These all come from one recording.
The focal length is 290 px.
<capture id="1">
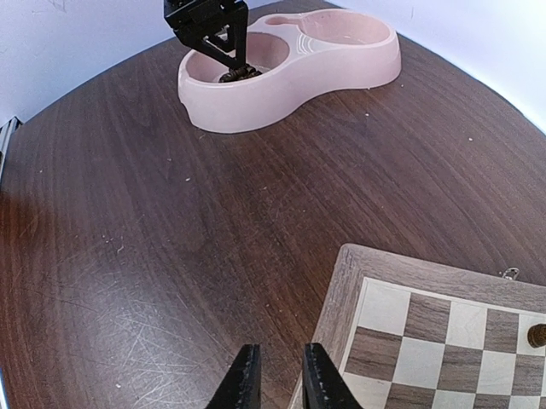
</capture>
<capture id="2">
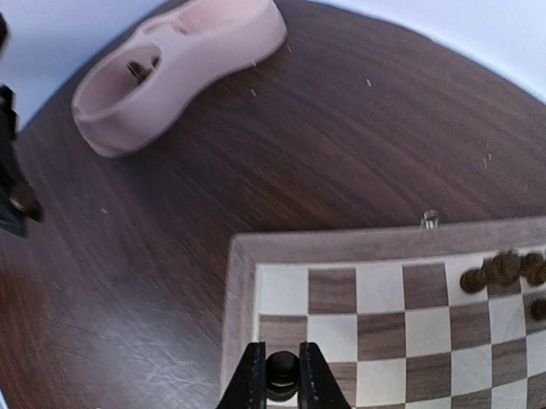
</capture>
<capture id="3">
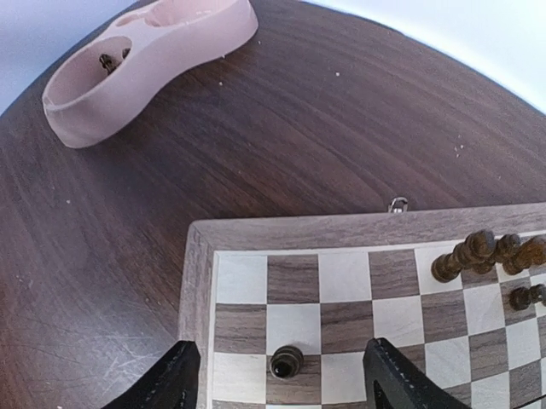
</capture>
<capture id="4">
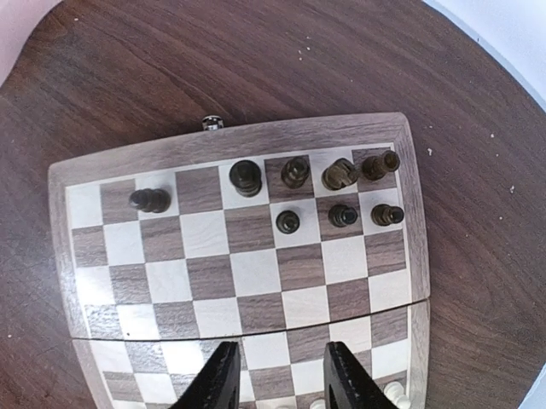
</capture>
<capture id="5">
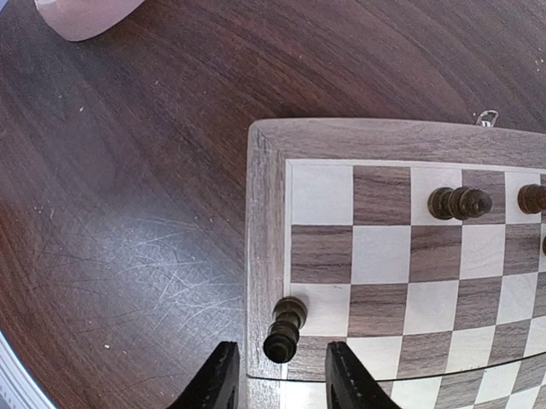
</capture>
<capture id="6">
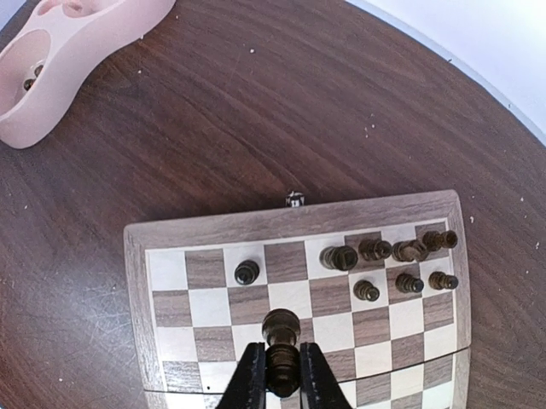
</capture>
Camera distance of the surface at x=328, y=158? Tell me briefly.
Its depth is about 252 mm.

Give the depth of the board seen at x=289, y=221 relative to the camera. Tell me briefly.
Approximately 218 mm.

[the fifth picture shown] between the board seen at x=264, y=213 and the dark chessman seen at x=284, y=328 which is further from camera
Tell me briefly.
Probably the board.

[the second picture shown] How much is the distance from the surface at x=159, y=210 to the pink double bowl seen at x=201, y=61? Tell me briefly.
Close to 171 mm.

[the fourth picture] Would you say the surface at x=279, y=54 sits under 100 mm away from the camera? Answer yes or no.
no

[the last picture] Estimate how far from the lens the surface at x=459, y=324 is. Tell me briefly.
Approximately 202 mm.

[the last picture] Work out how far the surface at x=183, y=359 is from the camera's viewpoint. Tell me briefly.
Estimated at 197 mm.

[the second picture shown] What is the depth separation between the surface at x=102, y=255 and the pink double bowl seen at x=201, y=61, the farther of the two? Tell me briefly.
Close to 49 mm.

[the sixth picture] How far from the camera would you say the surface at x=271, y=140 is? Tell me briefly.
254 mm, roughly.

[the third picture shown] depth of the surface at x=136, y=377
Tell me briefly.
It's 165 mm away.

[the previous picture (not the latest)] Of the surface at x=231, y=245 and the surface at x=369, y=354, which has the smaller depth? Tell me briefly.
The nearer one is the surface at x=369, y=354.

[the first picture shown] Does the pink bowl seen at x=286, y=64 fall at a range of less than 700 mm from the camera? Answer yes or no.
yes

